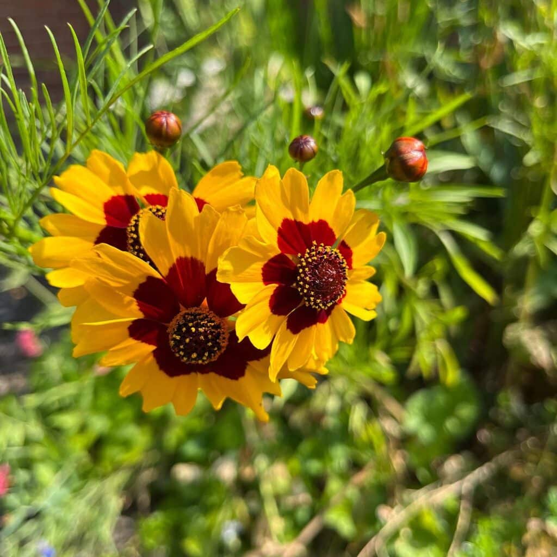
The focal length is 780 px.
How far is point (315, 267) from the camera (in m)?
0.14
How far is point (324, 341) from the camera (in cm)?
13.7
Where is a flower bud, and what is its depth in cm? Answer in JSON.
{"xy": [406, 160], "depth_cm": 13.4}
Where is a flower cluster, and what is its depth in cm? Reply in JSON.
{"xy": [208, 276], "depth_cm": 13.5}
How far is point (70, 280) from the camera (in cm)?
13.5
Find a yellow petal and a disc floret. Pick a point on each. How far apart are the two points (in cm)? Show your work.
Yellow petal: at (114, 266), depth ≈ 12.9 cm
Disc floret: at (321, 276), depth ≈ 13.4 cm
Difference in the image plane ≈ 3.5 cm
Depth difference = 13.4 - 12.9 = 0.5 cm
Distance = √(difference in the image plane² + depth difference²) = √(3.5² + 0.5²) = 3.5 cm
